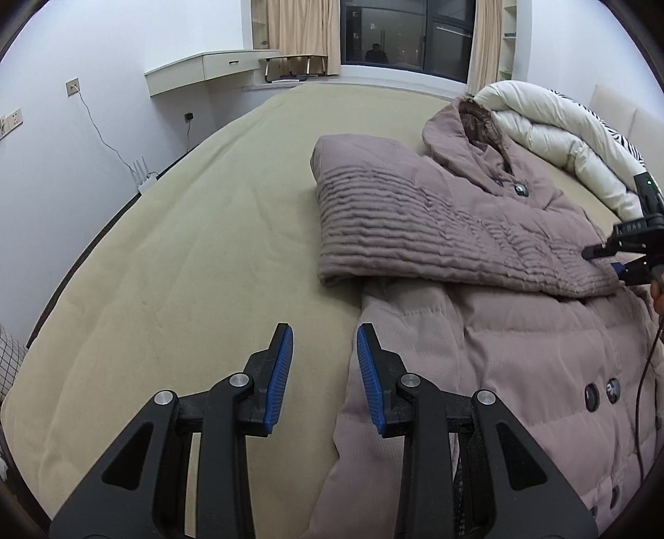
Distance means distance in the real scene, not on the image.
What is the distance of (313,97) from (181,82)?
0.99 metres

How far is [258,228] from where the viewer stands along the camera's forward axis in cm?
21.1

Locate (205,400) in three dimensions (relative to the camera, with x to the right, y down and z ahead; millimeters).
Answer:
(-40, 44, 70)

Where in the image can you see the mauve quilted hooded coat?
(519,332)

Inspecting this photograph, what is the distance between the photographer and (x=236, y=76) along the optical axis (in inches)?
60.63

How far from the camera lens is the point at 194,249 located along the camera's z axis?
19.2cm

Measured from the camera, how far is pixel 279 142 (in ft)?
1.21

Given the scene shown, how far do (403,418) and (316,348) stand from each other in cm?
7.9

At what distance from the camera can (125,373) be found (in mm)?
114

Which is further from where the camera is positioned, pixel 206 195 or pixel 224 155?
pixel 224 155

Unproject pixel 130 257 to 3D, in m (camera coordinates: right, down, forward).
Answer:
(-0.180, -0.009, 0.187)

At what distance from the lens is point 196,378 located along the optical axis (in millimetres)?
121

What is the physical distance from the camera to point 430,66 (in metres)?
1.97

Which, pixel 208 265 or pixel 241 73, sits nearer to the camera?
pixel 208 265

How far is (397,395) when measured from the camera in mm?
74

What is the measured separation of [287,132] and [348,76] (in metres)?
2.43

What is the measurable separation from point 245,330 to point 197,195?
18.9 cm

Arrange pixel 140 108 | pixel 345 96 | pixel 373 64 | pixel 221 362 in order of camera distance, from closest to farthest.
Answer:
pixel 221 362 < pixel 345 96 < pixel 140 108 < pixel 373 64
